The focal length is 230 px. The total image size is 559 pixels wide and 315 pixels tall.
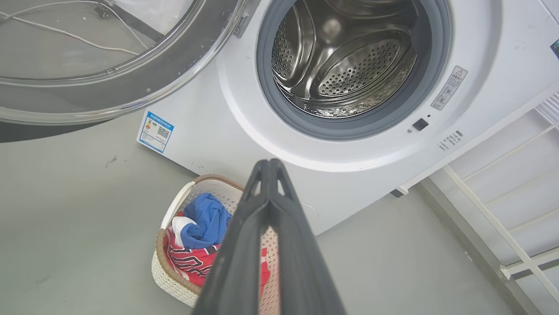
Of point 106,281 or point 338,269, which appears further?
point 338,269

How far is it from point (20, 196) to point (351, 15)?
0.935 m

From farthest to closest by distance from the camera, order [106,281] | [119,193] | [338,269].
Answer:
[338,269] > [119,193] > [106,281]

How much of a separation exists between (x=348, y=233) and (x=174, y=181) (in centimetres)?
67.5

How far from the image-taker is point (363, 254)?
0.893 m

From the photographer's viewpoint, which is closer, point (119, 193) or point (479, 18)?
point (479, 18)

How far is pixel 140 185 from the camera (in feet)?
1.850

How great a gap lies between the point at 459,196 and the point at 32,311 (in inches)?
87.43

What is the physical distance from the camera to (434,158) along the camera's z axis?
50.8cm

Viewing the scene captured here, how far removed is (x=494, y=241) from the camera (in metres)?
1.659

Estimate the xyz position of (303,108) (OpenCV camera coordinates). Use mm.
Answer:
(54, -113, 532)

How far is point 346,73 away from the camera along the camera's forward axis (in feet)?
2.607

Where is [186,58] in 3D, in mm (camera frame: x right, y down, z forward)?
(-115, -121, 272)

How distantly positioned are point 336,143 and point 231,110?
25.4 cm

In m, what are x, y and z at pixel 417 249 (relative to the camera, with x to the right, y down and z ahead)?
(0.684, 0.459, 1.143)

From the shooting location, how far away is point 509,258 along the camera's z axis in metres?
1.613

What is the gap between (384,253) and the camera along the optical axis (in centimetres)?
96.9

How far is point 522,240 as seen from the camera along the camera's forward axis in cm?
155.2

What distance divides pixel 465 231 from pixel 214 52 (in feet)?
6.809

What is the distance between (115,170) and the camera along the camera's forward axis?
552 mm

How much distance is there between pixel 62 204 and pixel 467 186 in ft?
7.299

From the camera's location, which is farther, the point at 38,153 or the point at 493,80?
the point at 38,153

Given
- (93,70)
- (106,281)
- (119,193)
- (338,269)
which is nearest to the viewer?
(93,70)
